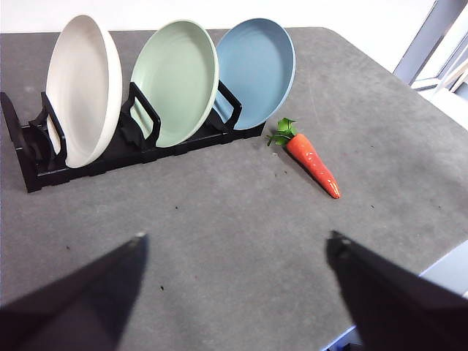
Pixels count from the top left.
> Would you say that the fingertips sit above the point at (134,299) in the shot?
Yes.
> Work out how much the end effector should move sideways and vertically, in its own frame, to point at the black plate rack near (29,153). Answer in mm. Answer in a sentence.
The alignment correction needed for the black plate rack near (29,153) in the tool frame is 262 mm left and 47 mm down.
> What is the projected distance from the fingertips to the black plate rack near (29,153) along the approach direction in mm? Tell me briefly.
About 286 mm along the axis.
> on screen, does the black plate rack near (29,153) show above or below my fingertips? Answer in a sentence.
In the picture, the black plate rack near (29,153) is above the fingertips.
